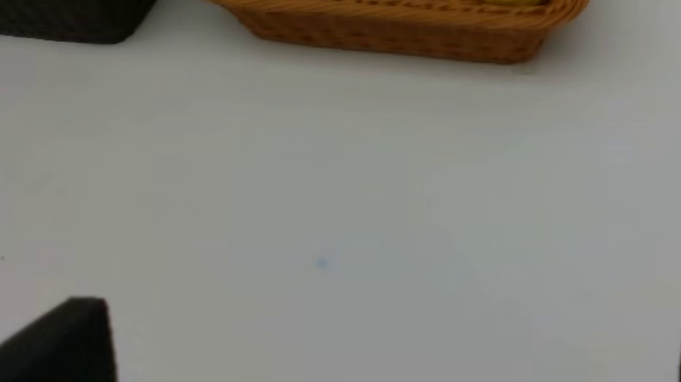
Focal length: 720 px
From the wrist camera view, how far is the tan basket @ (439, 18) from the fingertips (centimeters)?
about 38.8 centimeters
